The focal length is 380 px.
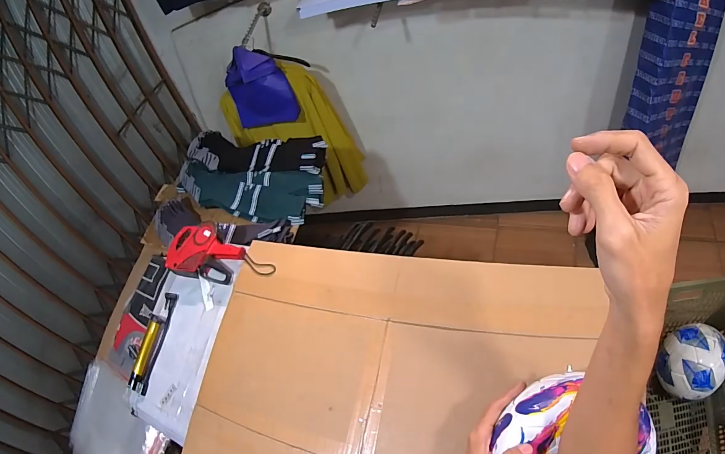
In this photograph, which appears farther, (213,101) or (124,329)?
(213,101)

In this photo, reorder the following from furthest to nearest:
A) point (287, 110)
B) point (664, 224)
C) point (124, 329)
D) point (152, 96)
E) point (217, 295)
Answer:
point (152, 96) → point (287, 110) → point (124, 329) → point (217, 295) → point (664, 224)

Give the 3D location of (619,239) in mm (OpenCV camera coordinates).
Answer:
(148, 8, 185)

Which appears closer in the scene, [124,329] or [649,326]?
[649,326]

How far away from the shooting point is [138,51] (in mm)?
1568

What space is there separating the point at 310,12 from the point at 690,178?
1.76 meters

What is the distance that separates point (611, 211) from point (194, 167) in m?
1.23

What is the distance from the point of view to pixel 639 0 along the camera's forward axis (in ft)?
3.07

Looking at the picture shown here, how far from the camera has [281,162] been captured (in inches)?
43.33

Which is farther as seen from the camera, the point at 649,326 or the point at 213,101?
the point at 213,101

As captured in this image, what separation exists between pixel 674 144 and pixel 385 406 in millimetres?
1472

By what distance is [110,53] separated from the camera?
1.44 meters

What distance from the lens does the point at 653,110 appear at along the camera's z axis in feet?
3.18

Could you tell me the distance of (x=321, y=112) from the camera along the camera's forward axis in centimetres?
144.6

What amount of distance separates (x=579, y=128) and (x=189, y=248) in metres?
1.54

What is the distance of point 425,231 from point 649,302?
5.619ft

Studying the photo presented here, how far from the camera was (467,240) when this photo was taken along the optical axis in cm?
179.5

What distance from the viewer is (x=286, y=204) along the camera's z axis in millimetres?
1047

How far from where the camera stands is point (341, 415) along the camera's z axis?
564 mm

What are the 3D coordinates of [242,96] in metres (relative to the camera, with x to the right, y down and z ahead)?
(-0.481, -0.485, 1.354)

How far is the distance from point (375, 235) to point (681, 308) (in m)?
0.88

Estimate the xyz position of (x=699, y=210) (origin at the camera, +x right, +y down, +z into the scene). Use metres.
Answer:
(1.724, -0.078, 1.393)

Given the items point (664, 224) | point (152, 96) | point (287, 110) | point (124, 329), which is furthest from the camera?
point (152, 96)
